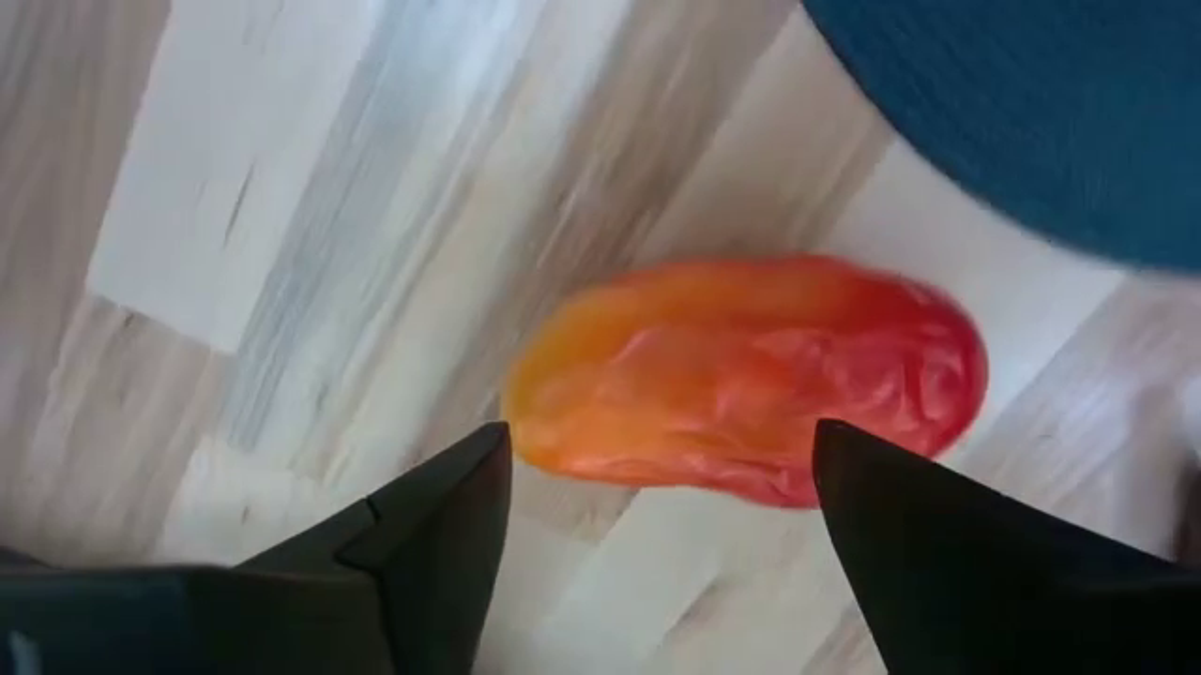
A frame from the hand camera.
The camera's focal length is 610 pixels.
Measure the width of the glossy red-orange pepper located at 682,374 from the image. About 60 mm.
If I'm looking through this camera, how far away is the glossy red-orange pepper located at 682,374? About 148 mm.
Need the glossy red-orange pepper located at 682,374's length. About 118 mm.
